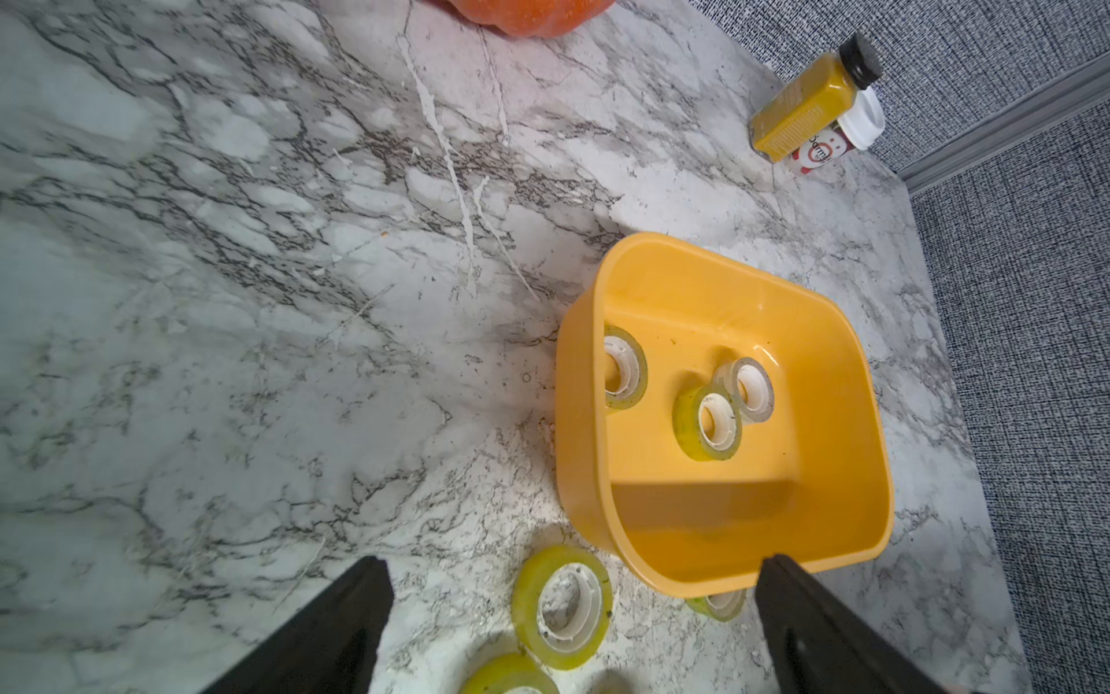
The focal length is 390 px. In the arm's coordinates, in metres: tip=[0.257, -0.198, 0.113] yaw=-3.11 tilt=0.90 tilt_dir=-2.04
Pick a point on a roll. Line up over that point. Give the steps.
Roll: at (564, 646)
Spot straight below the gripper: (454, 529)
Offset right in the picture ~ 0.050 m
Offset up in the picture ~ -0.048 m
Picture right, in the arm's axes = (cos(yaw), sin(yaw)) = (cos(-3.11), sin(-3.11)) = (-1.000, -0.032)
Picture up, in the arm's axes = (-sin(yaw), cos(yaw)) = (0.032, -1.000)
Move = offset right * picture right + offset up * picture up = 0.050 * (-1.000, -0.032) + (-0.048) * (0.032, -1.000) = (-0.052, 0.046) m
New position = tip + move = (0.257, -0.198) + (-0.052, 0.046) = (0.205, -0.152) m
Distance to move = sqrt((-0.052)**2 + 0.046**2) = 0.069 m
Lined up to begin with (within 0.02 m)? 0.069 >= 0.02, so no
